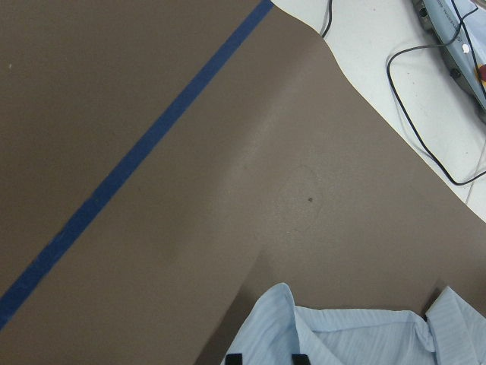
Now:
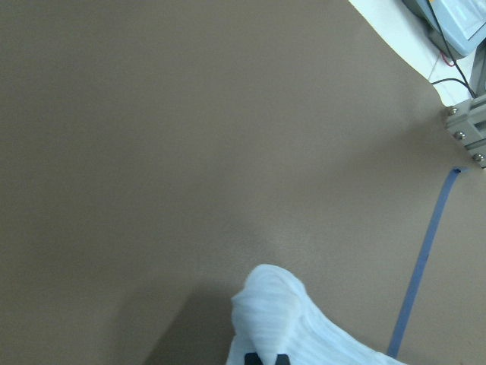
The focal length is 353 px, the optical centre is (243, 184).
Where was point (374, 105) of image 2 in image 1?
[453, 276]
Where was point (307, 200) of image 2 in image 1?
out of view
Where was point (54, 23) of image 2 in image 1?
[196, 306]
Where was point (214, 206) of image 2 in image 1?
out of view
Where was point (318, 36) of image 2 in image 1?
[405, 217]
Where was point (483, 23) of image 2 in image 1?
out of view
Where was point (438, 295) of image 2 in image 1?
out of view
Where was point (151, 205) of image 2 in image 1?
out of view
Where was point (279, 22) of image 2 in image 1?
[373, 217]
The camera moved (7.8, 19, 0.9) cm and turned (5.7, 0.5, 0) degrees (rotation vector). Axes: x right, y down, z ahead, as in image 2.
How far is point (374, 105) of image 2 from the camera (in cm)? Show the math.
In image 1: (453, 276)
Lens distortion: small
Without the rotation = (453, 276) rotated by (-5.7, -0.5, 0) degrees = (455, 314)
Shift in y = 314 - 105 = 209 px
Pixels from centre = 314 - 184 = 130 px
Depth = (focal length * move down - pixels from centre * move ahead) / shift = (353 * 19 - 130 * 0.9) / 209 = (6707 - 117) / 209 = 6590 / 209 = 31.5 cm
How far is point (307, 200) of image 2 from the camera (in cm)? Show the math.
In image 1: out of view, so can't triangulate
Estimated depth ~ 25.4 cm
